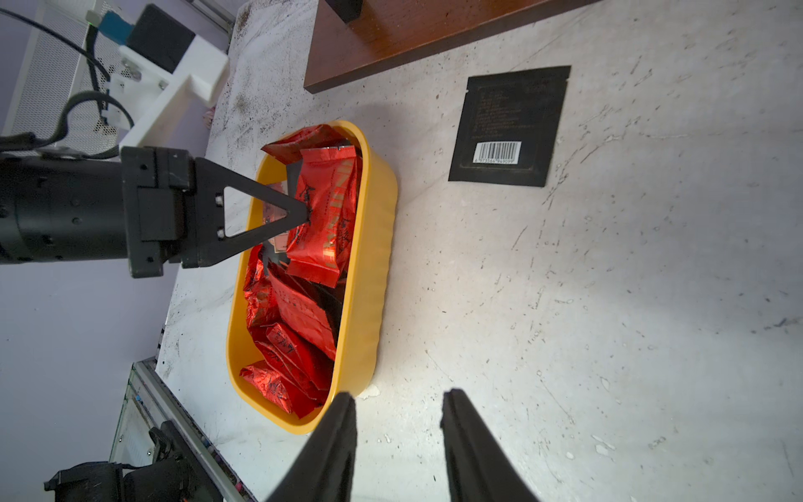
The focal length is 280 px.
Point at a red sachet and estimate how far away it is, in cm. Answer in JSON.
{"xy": [319, 246], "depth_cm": 21.9}
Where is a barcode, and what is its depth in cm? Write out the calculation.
Pixel: (494, 152)
Edge pixels: (474, 152), (519, 152)
Span in pixels = 519 - 474 = 45 px
Actual span: about 3.5 cm
Distance = focal length * actual span / span in pixels = 280 * 3.5 / 45 = 21.8 cm
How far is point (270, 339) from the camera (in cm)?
26.5
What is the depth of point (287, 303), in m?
0.25
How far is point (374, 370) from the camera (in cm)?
26.5
